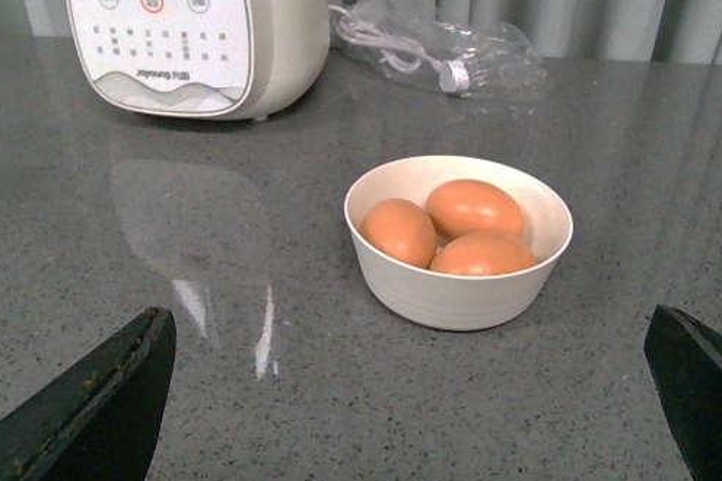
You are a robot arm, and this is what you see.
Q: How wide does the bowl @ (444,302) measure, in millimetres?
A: Just about 107 mm.
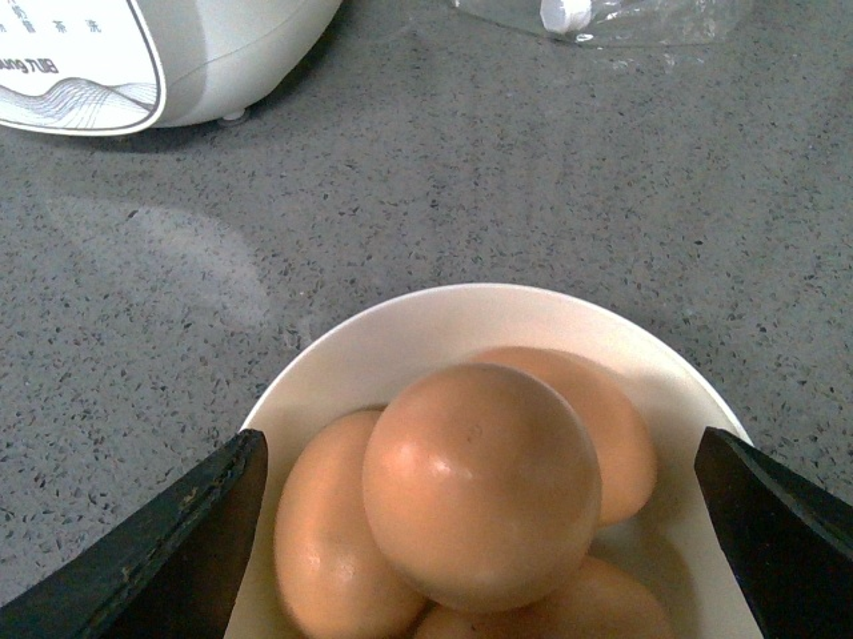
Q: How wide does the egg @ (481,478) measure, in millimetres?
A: Just about 39 mm.
